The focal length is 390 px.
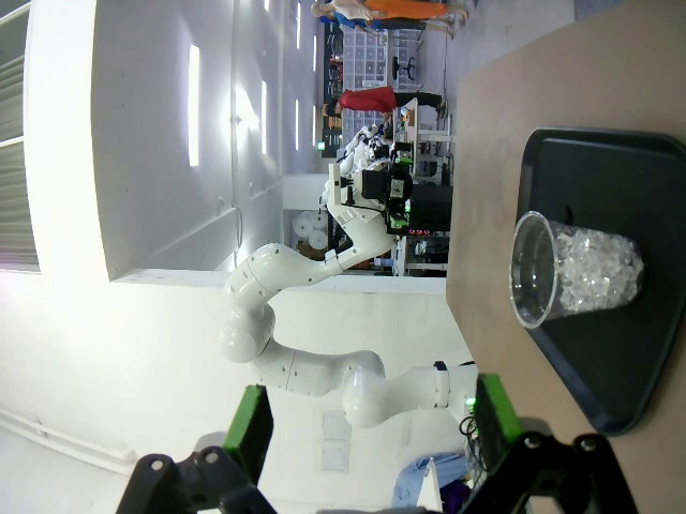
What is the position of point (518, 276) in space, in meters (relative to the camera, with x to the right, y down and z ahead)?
(0.156, 0.006, 0.319)

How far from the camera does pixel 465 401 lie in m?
0.856

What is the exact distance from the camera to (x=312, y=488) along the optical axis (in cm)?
245.0

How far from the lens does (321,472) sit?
2398 millimetres

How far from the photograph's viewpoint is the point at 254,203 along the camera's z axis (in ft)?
16.378

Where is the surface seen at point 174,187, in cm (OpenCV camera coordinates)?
(-131.8, -63.4, 271.5)

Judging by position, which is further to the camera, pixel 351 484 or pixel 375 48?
pixel 375 48

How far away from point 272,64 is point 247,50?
3.824ft

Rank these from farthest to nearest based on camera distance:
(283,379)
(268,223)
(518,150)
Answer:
(268,223) > (283,379) > (518,150)

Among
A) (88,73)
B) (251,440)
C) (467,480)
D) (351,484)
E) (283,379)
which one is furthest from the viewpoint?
(351,484)

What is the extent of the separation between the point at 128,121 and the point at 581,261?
2.507 metres

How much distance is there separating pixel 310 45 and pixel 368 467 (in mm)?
6902

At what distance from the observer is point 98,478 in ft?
7.350

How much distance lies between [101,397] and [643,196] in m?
2.823

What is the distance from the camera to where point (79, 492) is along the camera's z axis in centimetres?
203.7

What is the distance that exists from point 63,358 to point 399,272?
8.899 feet

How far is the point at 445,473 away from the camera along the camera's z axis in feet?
7.011

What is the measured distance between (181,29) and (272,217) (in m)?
3.716

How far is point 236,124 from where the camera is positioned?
4.028 meters

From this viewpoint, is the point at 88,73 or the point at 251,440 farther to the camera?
the point at 88,73

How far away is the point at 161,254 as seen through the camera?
2.555 m

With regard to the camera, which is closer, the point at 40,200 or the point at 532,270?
the point at 532,270

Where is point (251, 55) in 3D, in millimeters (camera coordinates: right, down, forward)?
(-1181, -2727, 4231)
